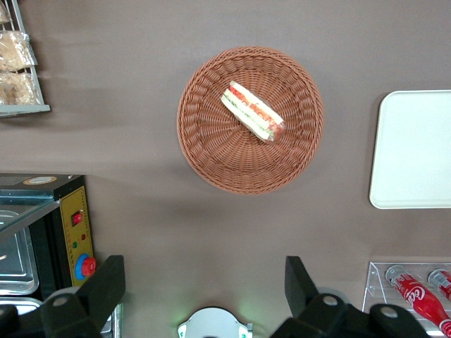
<question>How far in the gripper's pointing direction does the sandwich at (252,111) lie beyond the fingertips? No need to be exact.</question>
<answer>36 cm.</answer>
<question>Is the target, the sandwich at (252,111), left or right of where the fingers are?</question>
<answer>Right.</answer>
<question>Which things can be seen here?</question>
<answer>Wicker basket, wrapped sandwich, toaster oven, white tray, red bottles, clear bin, rack of packaged food, black gripper</answer>
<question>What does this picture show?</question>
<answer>A robot gripper's view of a grey surface with a wrapped sandwich in a round wicker basket, surrounded by a toaster oven, a white tray, red bottles and a rack of packaged food.</answer>
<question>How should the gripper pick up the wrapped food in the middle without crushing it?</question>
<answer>Grip its sides gently</answer>
